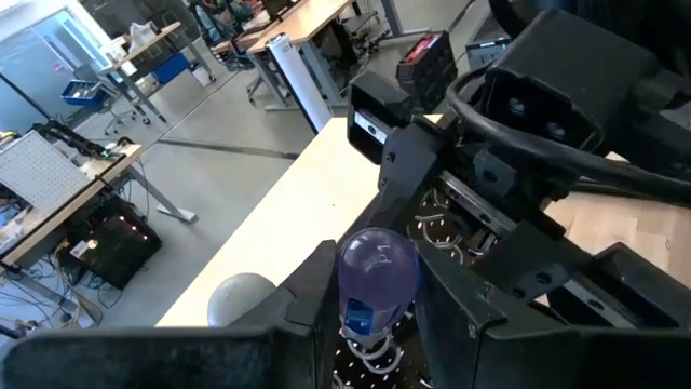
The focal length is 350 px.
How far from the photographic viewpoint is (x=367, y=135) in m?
0.204

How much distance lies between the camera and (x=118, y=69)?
4984 mm

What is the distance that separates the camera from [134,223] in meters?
2.849

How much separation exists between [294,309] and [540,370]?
40 millimetres

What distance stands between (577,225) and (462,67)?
258.5 cm

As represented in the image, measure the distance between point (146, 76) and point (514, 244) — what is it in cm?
631.7

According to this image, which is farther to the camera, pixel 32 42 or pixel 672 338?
pixel 32 42

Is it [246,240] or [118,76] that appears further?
[118,76]

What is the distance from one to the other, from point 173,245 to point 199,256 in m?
0.432

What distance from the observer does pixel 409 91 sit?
97.00 inches

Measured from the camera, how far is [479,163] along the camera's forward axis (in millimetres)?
158

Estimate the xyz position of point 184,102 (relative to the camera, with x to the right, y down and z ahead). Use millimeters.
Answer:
(-2643, -1539, 5610)

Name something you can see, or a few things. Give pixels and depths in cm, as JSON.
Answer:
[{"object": "blue-handled screwdriver", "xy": [377, 275], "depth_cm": 8.6}]

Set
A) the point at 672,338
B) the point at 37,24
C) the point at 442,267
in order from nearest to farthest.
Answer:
the point at 672,338, the point at 442,267, the point at 37,24

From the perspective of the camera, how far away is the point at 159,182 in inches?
159.14

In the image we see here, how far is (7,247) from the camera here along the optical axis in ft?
7.634

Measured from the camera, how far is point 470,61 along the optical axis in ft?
6.462

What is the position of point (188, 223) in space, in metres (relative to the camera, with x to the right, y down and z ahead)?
(-1.415, 0.228, 3.091)
